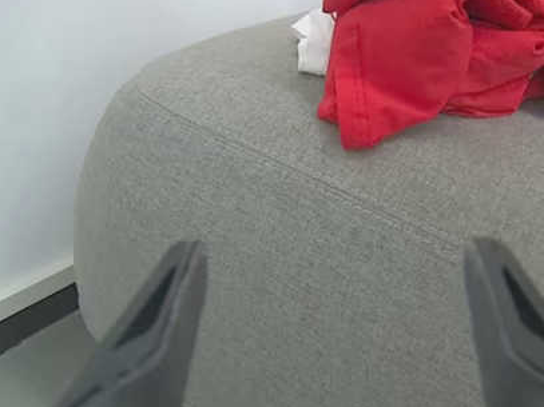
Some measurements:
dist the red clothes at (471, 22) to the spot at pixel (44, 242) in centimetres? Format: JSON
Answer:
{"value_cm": 44.7}
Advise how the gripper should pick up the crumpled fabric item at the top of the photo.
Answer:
Pinch a loose fold and lift gently.
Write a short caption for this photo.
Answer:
A robot gripper faces a rounded grey upholstered surface with fabric items lying on top.
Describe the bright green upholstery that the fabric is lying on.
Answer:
The upholstery isn't bright green; it is a grey woven fabric with a visible seam.
